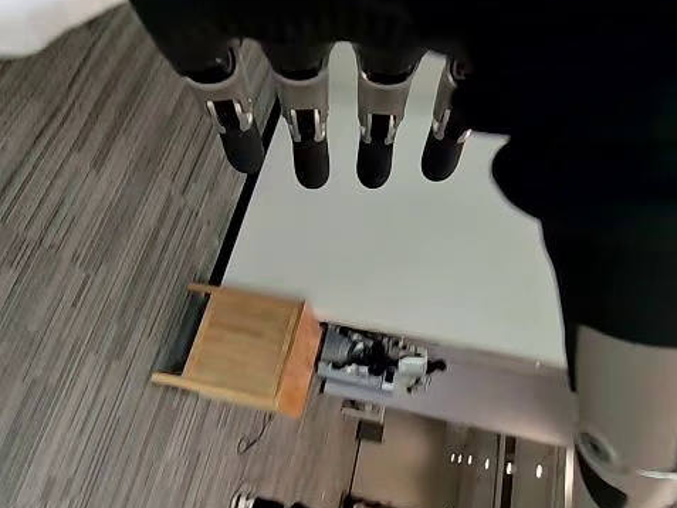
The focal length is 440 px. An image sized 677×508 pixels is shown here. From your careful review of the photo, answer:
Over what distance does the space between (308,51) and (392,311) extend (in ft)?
4.80

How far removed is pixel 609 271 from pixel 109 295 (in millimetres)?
1216

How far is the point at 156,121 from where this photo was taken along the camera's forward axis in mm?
1232

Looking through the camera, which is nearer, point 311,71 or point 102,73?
point 311,71

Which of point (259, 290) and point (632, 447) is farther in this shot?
point (259, 290)

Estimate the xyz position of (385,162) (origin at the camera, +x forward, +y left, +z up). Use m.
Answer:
(0.183, -0.019, 0.037)

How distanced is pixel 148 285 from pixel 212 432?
742mm

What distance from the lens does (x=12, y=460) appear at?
3.051ft

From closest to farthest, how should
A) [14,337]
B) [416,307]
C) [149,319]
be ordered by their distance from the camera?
[14,337], [149,319], [416,307]

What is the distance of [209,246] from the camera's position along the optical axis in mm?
1530

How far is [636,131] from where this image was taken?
5.9cm

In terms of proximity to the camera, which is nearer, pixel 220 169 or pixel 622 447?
pixel 622 447

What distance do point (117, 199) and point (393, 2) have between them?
3.897ft

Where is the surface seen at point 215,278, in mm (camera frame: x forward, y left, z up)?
(1594, 429, -89)

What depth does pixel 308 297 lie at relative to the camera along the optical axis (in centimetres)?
158.3

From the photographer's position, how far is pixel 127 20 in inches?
43.51

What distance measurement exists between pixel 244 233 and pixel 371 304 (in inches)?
21.79

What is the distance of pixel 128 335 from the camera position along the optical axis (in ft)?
3.95

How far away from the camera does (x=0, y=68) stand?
0.85 meters

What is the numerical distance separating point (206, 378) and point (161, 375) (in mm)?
127

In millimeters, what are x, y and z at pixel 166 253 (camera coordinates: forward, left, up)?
(1324, 490, 0)

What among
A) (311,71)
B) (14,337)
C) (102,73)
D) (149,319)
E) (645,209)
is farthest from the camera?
(149,319)

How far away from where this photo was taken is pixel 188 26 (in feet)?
0.25
